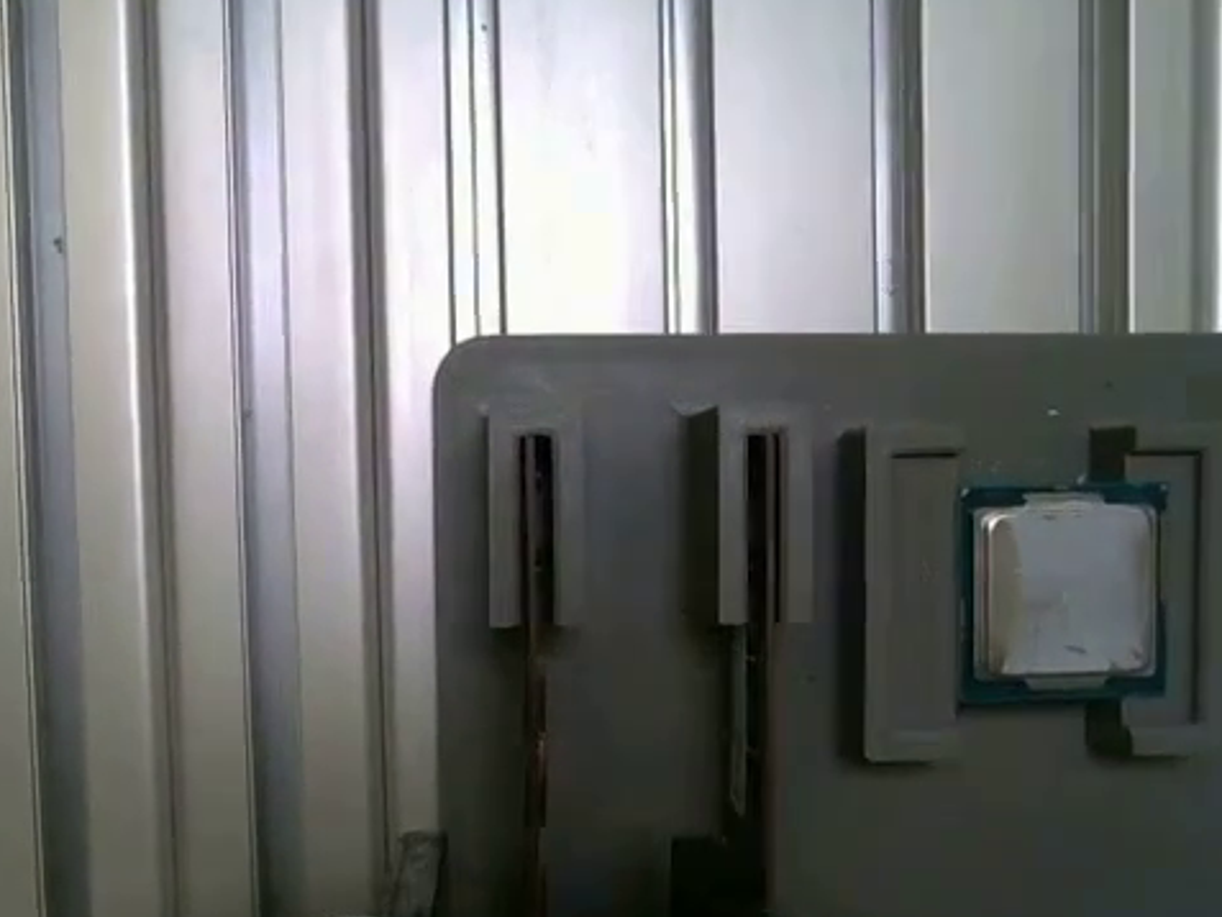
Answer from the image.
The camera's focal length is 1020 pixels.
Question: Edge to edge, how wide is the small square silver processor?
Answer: 3.2 centimeters

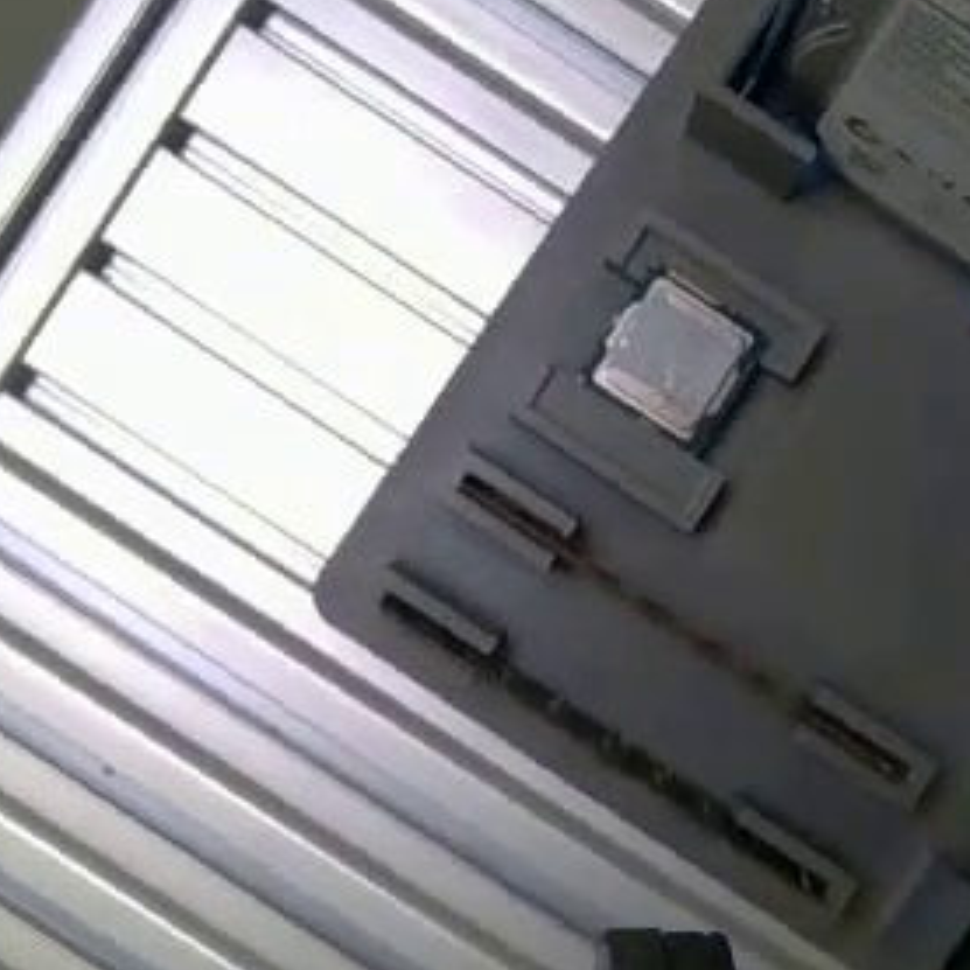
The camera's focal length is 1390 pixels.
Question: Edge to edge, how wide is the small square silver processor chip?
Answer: 3.4 centimeters

